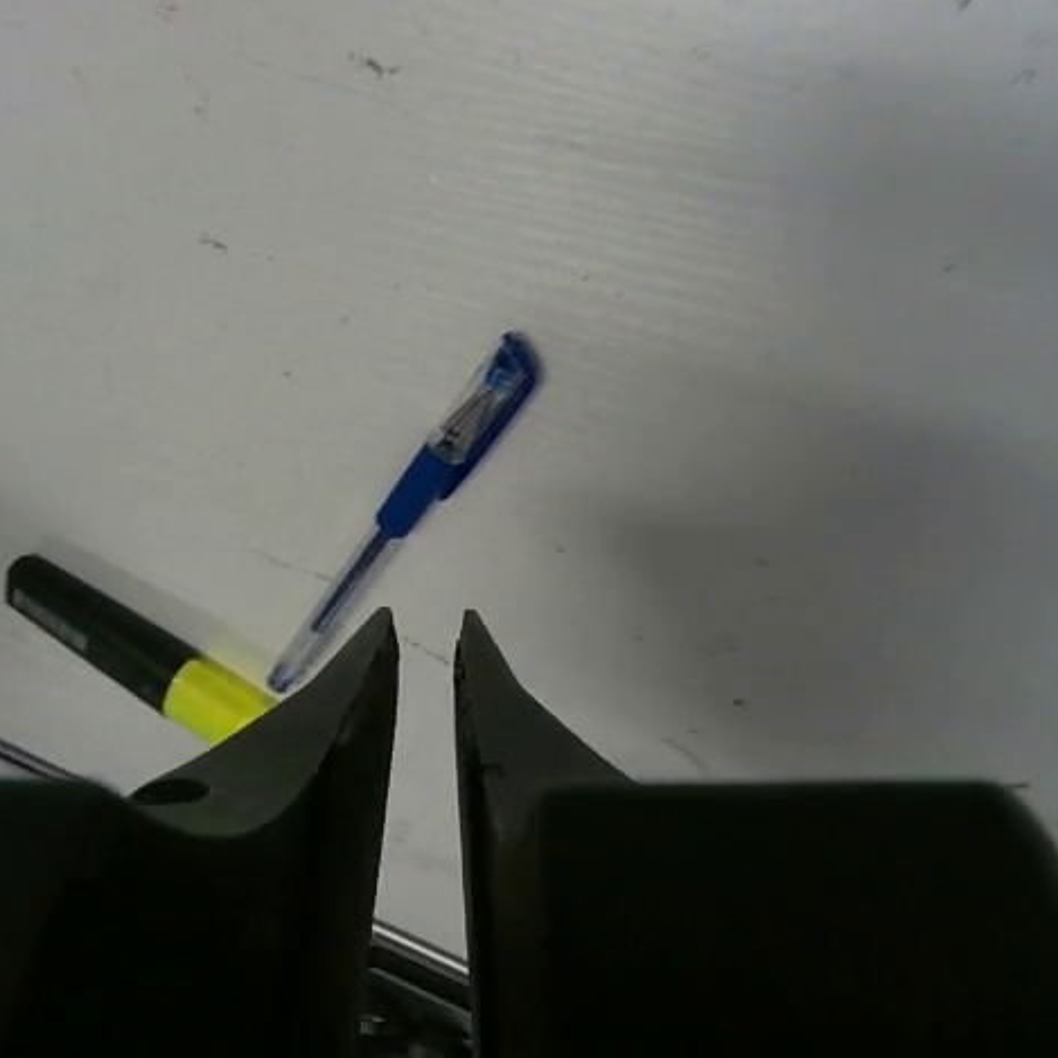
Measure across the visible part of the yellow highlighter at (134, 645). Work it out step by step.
Physical span ≈ 2.4 cm
Edges: (114, 679), (149, 622)
Apparent span = √((149 − 114)² + (679 − 622)²) = 67 px
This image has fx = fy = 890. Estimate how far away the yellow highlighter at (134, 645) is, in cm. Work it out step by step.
Depth = focal length × physical span ÷ apparent span = 890 × 2.4 ÷ 67 = 31.9 cm
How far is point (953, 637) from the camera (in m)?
0.199
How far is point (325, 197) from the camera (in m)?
0.204
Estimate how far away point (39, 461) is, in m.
0.287
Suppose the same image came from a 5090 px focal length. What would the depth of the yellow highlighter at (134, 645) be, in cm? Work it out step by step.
Depth = focal length × physical span ÷ apparent span = 5090 × 2.4 ÷ 67 = 182.3 cm
